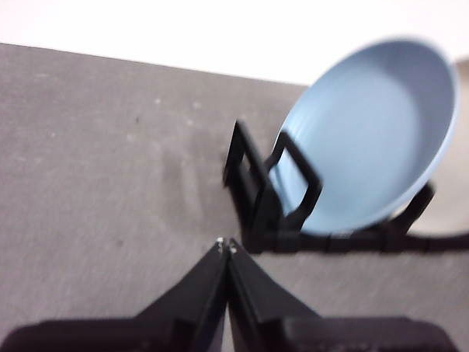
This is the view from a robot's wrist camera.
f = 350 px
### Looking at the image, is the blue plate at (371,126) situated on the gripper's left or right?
right

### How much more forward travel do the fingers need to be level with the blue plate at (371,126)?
23.7 cm

